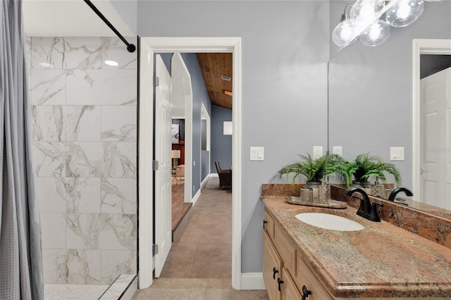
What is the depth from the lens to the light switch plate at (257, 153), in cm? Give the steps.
Edges: (249, 153), (264, 153)
True size parallel to the image plane ≈ 12.5 cm
Size in pixels = 264 - 249 = 15 px
Focal length ≈ 220 px
Depth = focal length * true size / size in pixels = 220 * 12.5 / 15 = 183.3 cm
